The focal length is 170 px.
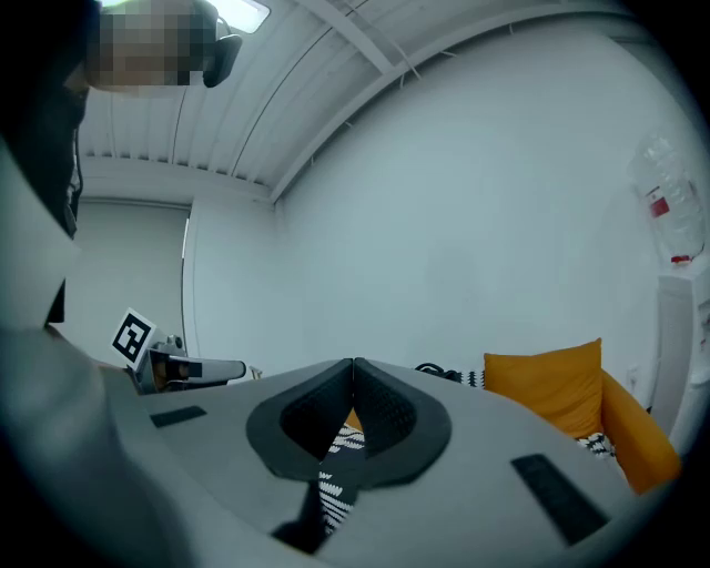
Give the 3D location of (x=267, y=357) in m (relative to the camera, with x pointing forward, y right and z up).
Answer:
(1.324, -0.797, -0.699)

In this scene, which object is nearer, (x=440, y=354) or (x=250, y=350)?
(x=440, y=354)

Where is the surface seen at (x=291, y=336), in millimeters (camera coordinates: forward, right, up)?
(1545, -646, -560)

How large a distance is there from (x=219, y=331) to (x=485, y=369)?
69.11 inches

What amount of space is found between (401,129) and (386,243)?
0.80 metres

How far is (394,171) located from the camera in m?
0.92

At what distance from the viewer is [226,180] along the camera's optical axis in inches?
53.78

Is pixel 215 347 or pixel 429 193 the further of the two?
pixel 215 347

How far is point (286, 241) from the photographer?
167.3cm

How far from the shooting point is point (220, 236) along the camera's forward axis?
1298 mm

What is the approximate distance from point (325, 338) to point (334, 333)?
0.395ft

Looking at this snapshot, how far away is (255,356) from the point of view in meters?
1.25

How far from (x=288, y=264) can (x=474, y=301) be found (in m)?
1.58

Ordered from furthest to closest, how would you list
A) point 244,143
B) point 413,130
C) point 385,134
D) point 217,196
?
1. point 217,196
2. point 244,143
3. point 385,134
4. point 413,130

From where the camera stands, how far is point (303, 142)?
132.2 cm

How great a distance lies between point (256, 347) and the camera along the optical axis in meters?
1.29

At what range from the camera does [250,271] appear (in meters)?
1.44

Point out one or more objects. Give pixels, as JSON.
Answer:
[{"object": "black fabric backpack", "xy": [438, 373]}]
